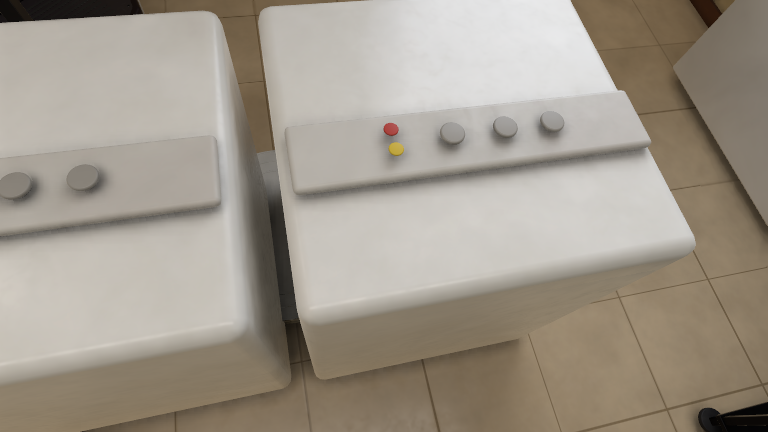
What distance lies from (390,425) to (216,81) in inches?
43.07

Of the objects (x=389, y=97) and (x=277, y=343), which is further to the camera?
(x=277, y=343)

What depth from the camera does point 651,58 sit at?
2190 mm

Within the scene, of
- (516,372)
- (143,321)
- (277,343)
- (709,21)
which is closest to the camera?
(143,321)

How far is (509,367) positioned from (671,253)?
842mm

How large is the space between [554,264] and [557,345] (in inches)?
36.97

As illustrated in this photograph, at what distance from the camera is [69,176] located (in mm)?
671

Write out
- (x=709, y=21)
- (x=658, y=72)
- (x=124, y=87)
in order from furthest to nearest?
(x=709, y=21)
(x=658, y=72)
(x=124, y=87)

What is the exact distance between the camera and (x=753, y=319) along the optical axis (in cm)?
166.3

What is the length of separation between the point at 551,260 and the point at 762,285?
1.54 meters

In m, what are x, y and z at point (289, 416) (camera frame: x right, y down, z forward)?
(-0.284, 0.602, 1.368)

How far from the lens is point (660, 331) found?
5.270 feet

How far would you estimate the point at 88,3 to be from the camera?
163.5 centimetres

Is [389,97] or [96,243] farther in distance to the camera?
[389,97]

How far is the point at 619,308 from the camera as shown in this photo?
1627 mm

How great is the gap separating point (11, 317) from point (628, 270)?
954mm

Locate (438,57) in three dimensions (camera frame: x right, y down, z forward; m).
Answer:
(0.108, -0.313, 0.900)

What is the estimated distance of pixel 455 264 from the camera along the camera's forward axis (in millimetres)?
717

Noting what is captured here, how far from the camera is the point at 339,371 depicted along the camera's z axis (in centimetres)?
127.6

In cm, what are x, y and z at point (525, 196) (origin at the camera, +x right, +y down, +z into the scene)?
(24.3, -3.4, 78.4)

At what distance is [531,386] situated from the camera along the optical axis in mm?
1480

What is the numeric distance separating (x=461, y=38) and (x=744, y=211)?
1652 mm
